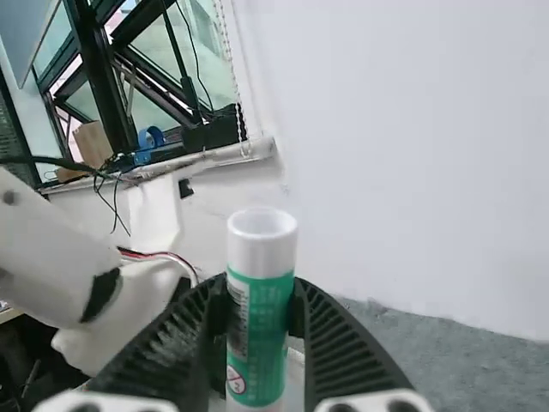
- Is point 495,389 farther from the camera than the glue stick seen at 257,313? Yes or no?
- Yes.
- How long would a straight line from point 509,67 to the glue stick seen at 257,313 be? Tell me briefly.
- Straight line: 37.9 cm.
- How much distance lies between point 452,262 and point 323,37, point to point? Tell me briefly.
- About 33.0 cm.
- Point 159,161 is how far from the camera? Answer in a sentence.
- The depth is 99.4 cm.
